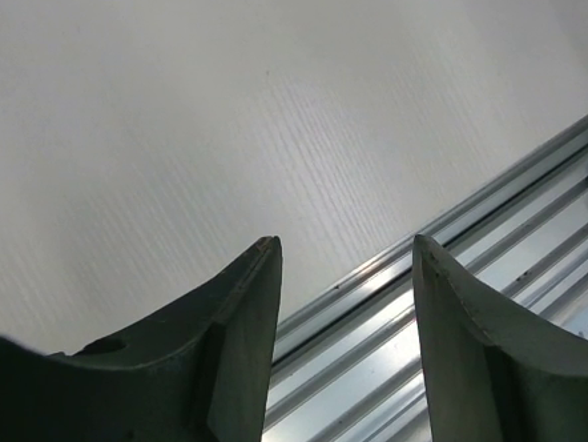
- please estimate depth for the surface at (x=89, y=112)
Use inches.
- The surface at (x=89, y=112) sits about 10.6 inches away.
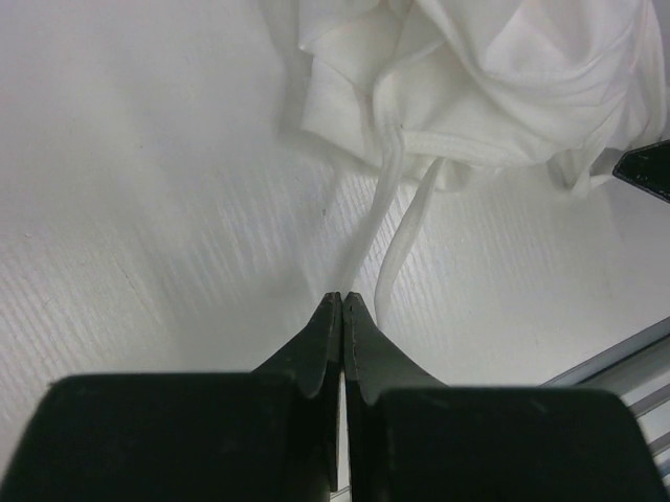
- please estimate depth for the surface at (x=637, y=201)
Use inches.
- The surface at (x=637, y=201) sits about 8.6 inches away.
